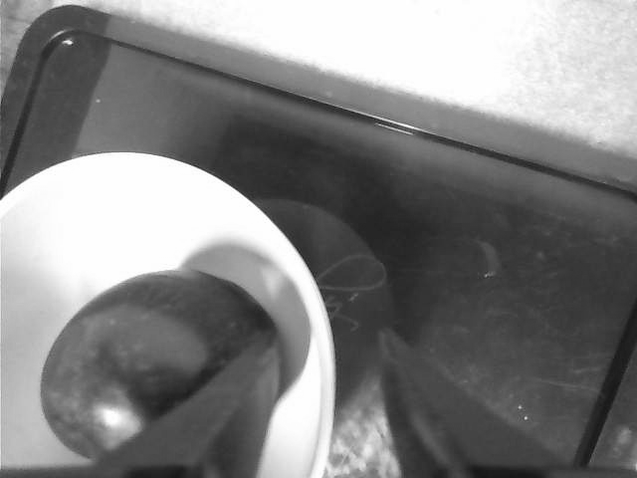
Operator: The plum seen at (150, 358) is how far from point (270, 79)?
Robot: Approximately 10.7 cm
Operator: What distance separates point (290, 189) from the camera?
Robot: Approximately 16.5 cm
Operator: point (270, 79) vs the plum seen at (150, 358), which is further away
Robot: Point (270, 79)
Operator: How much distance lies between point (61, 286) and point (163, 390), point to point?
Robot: Approximately 6.7 cm
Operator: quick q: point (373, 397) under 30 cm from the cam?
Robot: Yes
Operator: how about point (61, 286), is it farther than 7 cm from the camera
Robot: Yes
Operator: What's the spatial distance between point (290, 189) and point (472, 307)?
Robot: Approximately 7.5 cm
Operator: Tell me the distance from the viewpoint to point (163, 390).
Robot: Approximately 10.7 cm
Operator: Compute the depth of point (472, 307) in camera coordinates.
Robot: Approximately 14.8 cm
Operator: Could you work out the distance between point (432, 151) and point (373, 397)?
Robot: Approximately 8.6 cm
